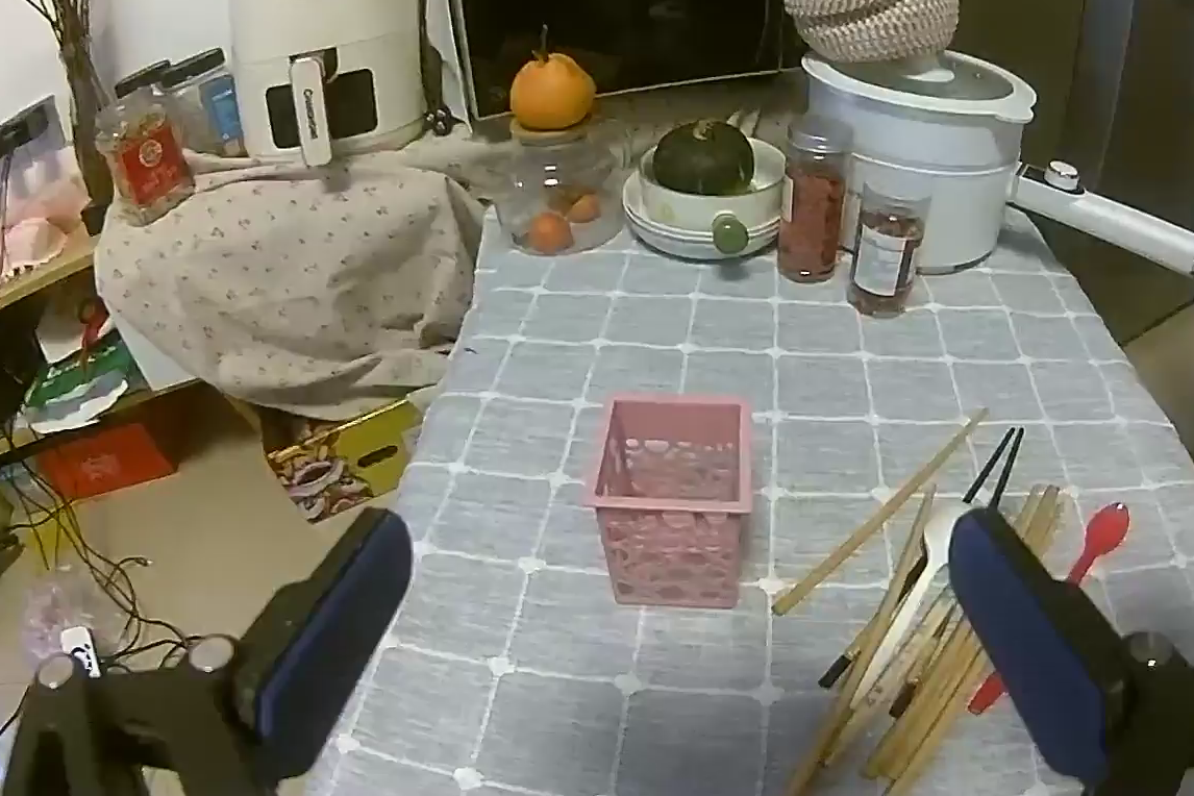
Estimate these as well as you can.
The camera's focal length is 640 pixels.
Question: With x increasing to the right across the image, is the x-coordinate of the red spoon at pixel (1108,527) greater than that of the green squash at pixel (702,156)?
Answer: yes

Question: Moving the green squash at pixel (702,156) only sideways to close the gap with the red spoon at pixel (1108,527), does it go right or left?
Answer: right

Question: If you crop this photo a little at a time from the top edge, which of the green squash at pixel (702,156) or the red spoon at pixel (1108,527) gets cut off first?
Answer: the green squash

Question: Dragging both straight at the camera, does the red spoon at pixel (1108,527) reach it before the green squash at pixel (702,156)?
Answer: yes

Question: Using a camera frame where z increases straight out from the lens, is the z value of the red spoon at pixel (1108,527) larger than that of the green squash at pixel (702,156)?
Answer: no

